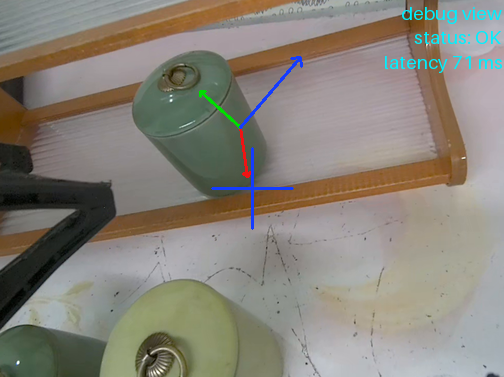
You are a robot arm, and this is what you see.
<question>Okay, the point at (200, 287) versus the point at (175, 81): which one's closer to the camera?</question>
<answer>point at (200, 287)</answer>
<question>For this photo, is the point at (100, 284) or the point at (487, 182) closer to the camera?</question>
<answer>point at (487, 182)</answer>
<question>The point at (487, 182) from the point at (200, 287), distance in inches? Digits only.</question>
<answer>8.9</answer>
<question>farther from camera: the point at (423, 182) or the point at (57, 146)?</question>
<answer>point at (57, 146)</answer>
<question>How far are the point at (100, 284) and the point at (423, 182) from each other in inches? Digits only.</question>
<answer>11.8</answer>
